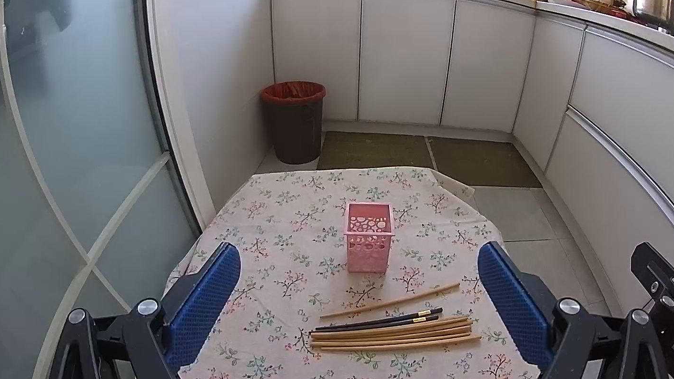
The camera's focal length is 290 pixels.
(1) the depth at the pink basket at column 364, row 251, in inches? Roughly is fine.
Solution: Looks like 18 inches.
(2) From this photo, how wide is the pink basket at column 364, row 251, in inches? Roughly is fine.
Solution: Roughly 3 inches.
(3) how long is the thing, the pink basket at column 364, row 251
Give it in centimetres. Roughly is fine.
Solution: It measures roughly 12 centimetres.
